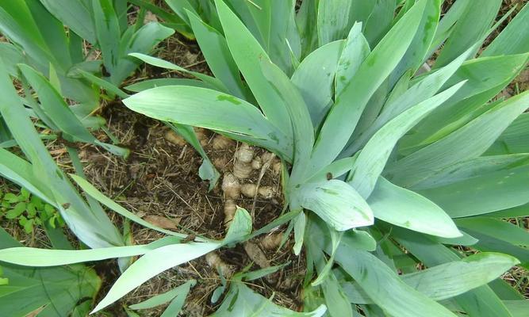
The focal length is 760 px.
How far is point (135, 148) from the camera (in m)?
1.340
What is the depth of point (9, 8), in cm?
107.9
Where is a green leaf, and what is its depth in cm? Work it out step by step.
Position in the image: (450, 276)
Edges: (350, 297), (519, 262)
Apparent size = √((519 - 350)² + (297 - 262)²) = 173 px
Physical size ≈ 22.1 cm
Depth = focal length × physical size / apparent size = 760 × 22.1 / 173 = 97.1 cm
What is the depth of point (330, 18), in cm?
104.9
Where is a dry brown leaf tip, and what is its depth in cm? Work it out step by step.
Position in the image: (162, 222)
Edges: (143, 218), (178, 224)
Apparent size = √((178 - 143)² + (224 - 218)²) = 36 px
Physical size ≈ 6.0 cm
Depth = focal length × physical size / apparent size = 760 × 6.0 / 36 = 126.7 cm
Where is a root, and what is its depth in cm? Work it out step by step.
Position in the image: (243, 162)
Edges: (240, 178), (246, 144)
Apparent size = √((246 - 240)² + (178 - 144)²) = 35 px
Physical size ≈ 5.9 cm
Depth = focal length × physical size / apparent size = 760 × 5.9 / 35 = 128.1 cm
